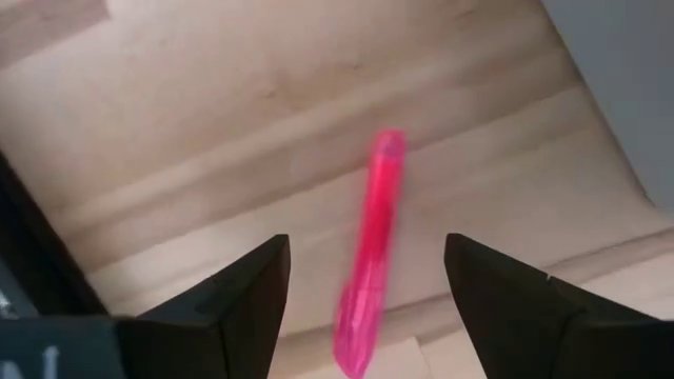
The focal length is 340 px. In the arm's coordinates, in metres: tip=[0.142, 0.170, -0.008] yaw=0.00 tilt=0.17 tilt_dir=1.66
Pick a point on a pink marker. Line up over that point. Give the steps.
Pink marker: at (361, 304)
Going straight down, the gripper lands at: (369, 244)
Gap right in the image ≈ -0.003 m
Gap up in the image ≈ -0.023 m
Image right, in the arm's axes = (cos(yaw), sin(yaw)) = (cos(0.00), sin(0.00)) = (1.000, 0.000)
Image up, in the arm's axes = (-sin(yaw), cos(yaw)) = (0.000, 1.000)
Move = gap right * image right + gap up * image up = -0.003 * (1.000, 0.000) + (-0.023) * (0.000, 1.000) = (-0.003, -0.023) m
New position = tip + move = (0.142, 0.170) + (-0.003, -0.023) = (0.139, 0.147) m
Distance to move = sqrt((-0.003)^2 + (-0.023)^2) = 0.023 m
Already lined up (within 0.02 m)? 0.023 >= 0.02, so no
